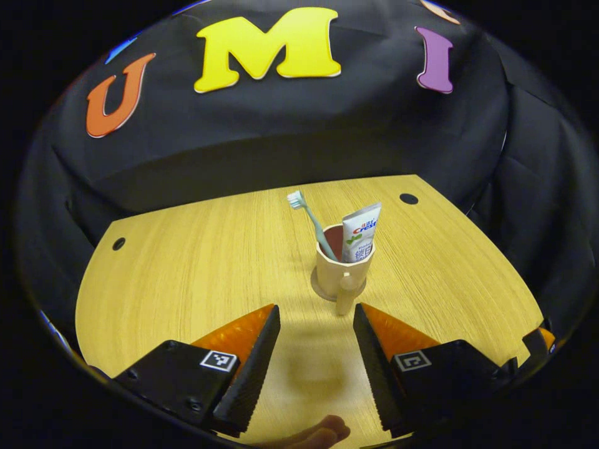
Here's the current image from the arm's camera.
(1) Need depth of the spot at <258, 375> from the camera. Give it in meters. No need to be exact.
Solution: Approximately 0.07 m.
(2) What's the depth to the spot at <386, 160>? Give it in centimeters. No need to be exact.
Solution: Around 47 cm.
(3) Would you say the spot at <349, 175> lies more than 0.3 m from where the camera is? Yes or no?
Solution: yes
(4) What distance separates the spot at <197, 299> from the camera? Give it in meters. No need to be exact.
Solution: 0.26 m from the camera.
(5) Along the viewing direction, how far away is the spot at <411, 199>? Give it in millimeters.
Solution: That's 414 mm.
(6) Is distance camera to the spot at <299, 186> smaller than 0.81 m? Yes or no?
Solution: yes
